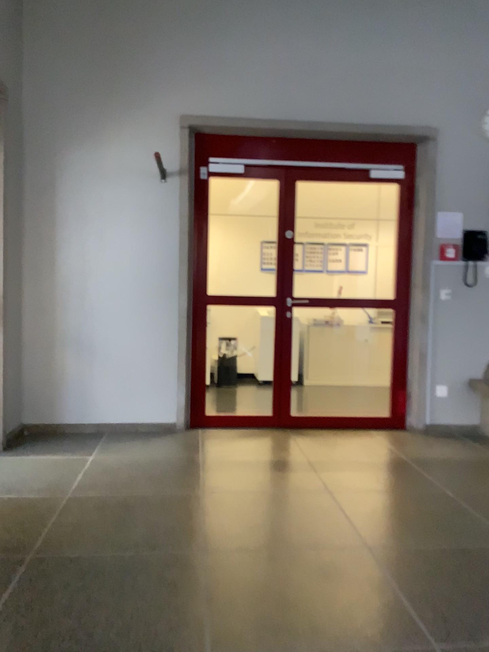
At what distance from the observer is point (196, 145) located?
4.23 metres

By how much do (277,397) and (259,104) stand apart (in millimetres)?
2366

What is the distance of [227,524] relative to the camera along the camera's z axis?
254cm

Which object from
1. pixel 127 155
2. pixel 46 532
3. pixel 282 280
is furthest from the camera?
pixel 282 280

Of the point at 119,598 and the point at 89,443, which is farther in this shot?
the point at 89,443

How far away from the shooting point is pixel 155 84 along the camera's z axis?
4.16 m

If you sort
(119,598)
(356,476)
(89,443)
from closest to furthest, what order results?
1. (119,598)
2. (356,476)
3. (89,443)

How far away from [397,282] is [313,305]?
2.50ft

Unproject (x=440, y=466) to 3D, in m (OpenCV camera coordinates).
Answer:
(1.28, 0.96, 3.48)

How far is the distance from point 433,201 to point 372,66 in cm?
119

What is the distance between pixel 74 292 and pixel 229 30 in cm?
239

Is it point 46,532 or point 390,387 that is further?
point 390,387

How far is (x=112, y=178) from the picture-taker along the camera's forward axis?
164 inches

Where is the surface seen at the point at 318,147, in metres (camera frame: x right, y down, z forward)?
(0.61, -1.39, 4.36)

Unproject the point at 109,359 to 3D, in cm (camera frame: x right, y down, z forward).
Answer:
(-106, 32, 423)

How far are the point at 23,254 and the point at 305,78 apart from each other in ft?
8.55

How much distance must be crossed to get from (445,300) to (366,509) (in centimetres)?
228

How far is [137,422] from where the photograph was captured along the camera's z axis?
4273mm

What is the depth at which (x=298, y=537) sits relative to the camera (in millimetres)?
2428

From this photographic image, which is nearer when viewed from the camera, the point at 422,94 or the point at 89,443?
the point at 89,443

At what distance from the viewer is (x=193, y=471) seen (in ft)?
10.8

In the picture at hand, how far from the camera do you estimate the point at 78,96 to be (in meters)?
4.11

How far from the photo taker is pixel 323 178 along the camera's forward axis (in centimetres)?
440
